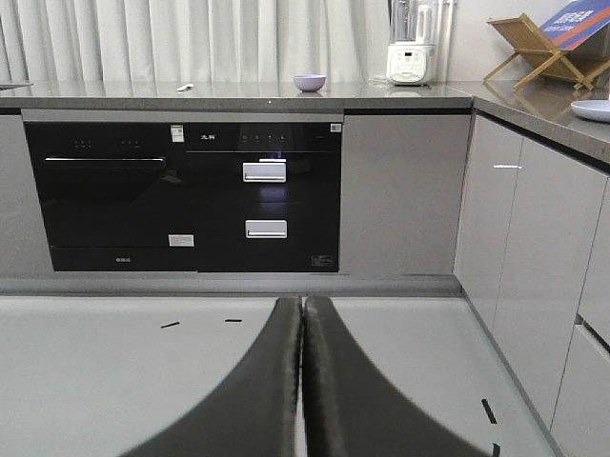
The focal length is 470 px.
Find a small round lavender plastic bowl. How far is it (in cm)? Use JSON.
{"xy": [310, 83], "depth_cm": 179.9}
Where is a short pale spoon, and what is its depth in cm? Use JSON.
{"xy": [186, 88], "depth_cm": 197.4}
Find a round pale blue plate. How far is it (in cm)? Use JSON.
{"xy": [593, 111], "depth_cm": 112.5}
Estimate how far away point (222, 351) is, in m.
1.537
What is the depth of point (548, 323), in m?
1.148
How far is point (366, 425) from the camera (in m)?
0.066
